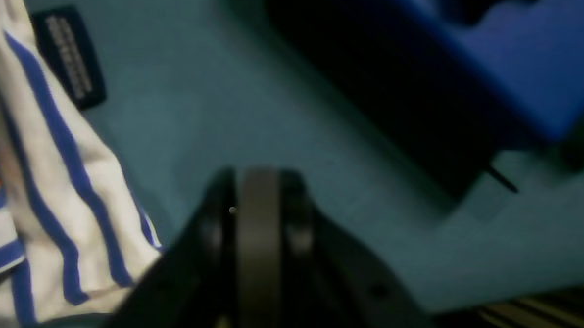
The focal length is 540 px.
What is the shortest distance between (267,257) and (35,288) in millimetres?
117

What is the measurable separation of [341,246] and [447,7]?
114 mm

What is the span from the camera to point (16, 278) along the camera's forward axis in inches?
6.70

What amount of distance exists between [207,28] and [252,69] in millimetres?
21

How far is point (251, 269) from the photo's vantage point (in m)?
0.091

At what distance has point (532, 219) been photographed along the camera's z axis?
23.9cm

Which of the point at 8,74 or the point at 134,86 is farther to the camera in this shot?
the point at 134,86

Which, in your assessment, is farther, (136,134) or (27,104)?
(136,134)

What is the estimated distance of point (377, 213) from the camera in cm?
21.9

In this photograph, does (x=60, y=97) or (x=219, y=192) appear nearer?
(x=219, y=192)

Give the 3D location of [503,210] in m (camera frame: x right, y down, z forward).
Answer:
(0.091, 0.021, 0.235)

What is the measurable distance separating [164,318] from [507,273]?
0.660 feet

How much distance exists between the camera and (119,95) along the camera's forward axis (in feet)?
0.622

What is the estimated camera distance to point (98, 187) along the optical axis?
0.579 ft

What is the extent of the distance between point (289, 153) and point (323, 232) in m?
0.115

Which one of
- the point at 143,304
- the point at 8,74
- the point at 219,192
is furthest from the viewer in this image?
the point at 8,74

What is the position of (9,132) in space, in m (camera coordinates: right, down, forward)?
(-0.087, -0.009, 0.164)

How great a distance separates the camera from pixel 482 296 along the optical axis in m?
0.234

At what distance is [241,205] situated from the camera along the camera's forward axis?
0.097m

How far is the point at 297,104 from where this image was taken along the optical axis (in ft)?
0.681

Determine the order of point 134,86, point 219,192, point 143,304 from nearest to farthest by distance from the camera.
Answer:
point 143,304
point 219,192
point 134,86

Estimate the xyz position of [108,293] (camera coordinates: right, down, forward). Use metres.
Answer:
(-0.064, 0.045, 0.181)

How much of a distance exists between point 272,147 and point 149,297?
0.433ft
